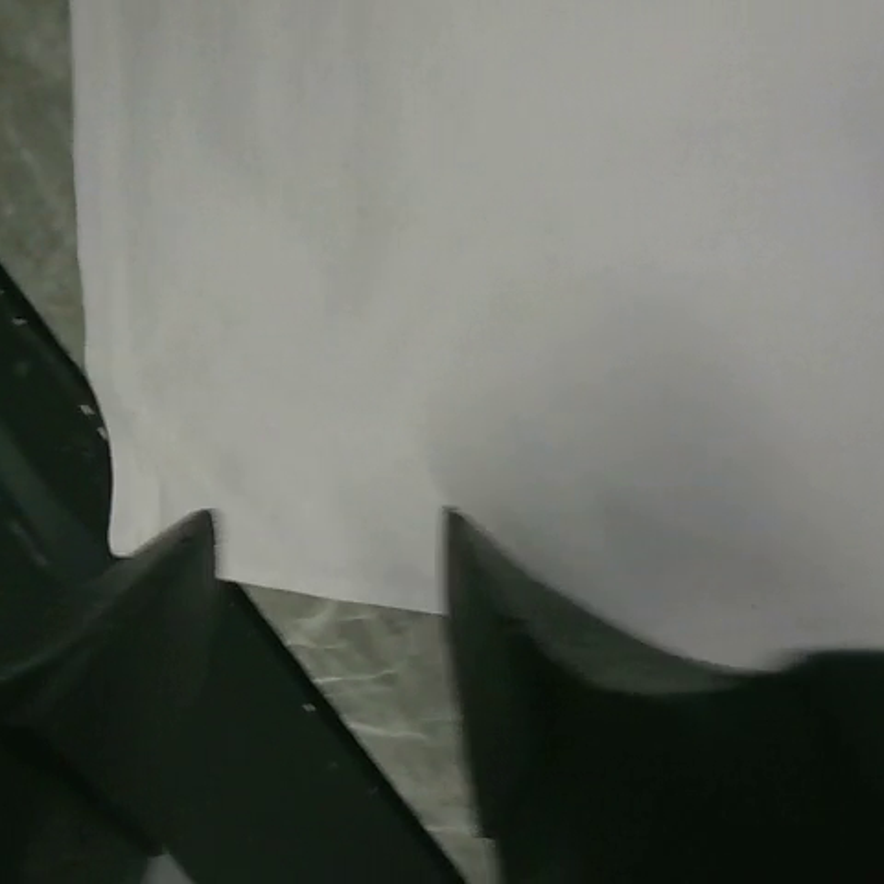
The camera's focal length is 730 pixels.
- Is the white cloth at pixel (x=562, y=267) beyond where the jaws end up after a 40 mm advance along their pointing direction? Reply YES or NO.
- YES
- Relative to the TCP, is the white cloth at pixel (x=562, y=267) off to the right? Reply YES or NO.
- YES
